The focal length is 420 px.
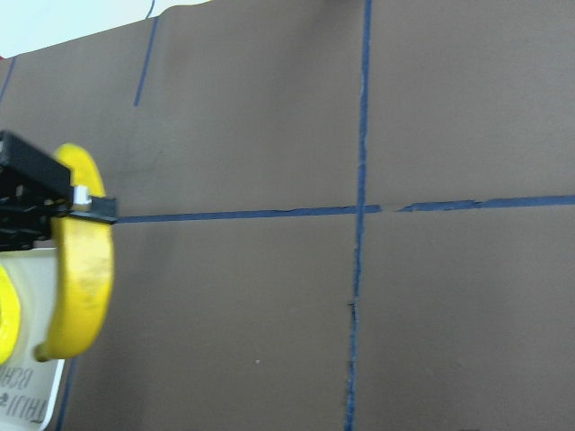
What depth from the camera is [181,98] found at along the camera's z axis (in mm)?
678

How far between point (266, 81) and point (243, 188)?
17.1 centimetres

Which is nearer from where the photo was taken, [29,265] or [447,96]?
[447,96]

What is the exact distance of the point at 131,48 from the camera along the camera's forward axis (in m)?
0.77

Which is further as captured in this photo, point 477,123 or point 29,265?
point 29,265

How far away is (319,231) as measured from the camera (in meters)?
0.51

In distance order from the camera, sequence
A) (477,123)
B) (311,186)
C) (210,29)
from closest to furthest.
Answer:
(477,123)
(311,186)
(210,29)

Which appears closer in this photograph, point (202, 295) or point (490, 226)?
point (490, 226)

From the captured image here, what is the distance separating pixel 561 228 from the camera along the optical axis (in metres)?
0.41

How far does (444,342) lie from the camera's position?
41.8cm

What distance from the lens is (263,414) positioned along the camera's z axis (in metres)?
0.46

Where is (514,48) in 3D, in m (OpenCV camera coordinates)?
(0.266, -0.195, 0.489)

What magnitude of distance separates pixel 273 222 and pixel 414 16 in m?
0.33

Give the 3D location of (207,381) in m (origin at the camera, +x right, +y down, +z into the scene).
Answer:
(-0.097, 0.202, 0.502)

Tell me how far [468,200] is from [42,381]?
0.62m

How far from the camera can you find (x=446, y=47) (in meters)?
0.52

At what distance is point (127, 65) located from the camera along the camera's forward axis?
761 mm

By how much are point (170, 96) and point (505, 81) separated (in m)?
0.50

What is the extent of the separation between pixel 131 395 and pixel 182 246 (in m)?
0.20

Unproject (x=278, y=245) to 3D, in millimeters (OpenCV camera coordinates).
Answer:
(-12, 40, 524)

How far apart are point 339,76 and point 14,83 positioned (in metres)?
0.74

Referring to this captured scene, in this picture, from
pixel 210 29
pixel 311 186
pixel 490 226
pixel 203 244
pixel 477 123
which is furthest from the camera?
pixel 210 29

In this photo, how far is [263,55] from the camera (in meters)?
0.64
